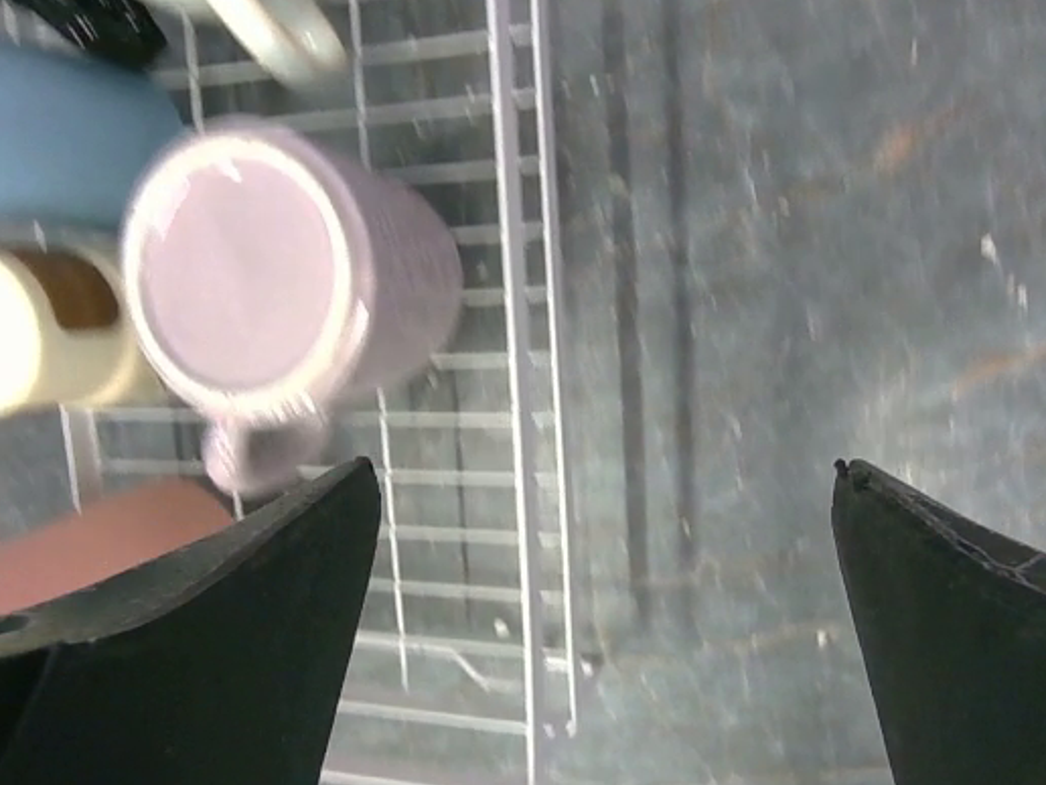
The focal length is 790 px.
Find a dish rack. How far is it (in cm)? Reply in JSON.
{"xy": [465, 678], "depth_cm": 41.1}
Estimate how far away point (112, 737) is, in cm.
7.0
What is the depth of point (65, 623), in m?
0.08
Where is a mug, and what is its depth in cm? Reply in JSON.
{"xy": [294, 278], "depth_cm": 26.0}
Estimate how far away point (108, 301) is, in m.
0.32
